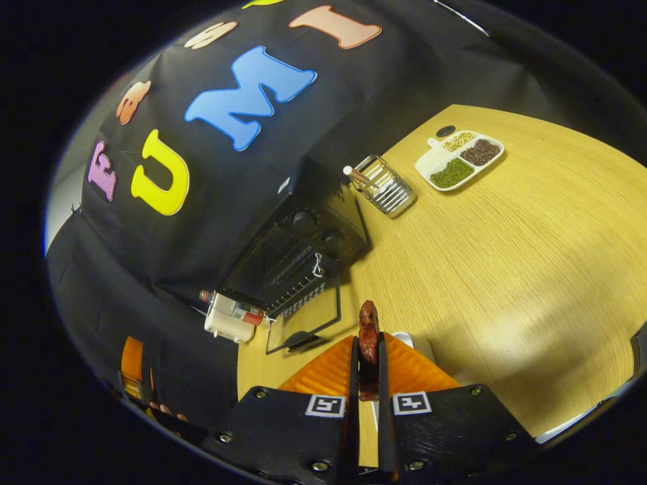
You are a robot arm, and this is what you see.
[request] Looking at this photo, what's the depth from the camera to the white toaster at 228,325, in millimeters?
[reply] Roughly 637mm from the viewpoint.
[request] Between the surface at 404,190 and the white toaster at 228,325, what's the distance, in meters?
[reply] It comes to 0.691m.
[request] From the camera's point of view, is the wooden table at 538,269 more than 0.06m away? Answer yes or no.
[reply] Yes
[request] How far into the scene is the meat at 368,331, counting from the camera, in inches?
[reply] The meat at 368,331 sits about 4.7in away.
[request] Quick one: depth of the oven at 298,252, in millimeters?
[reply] The depth is 542mm.
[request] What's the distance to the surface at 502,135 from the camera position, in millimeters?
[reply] Roughly 245mm.
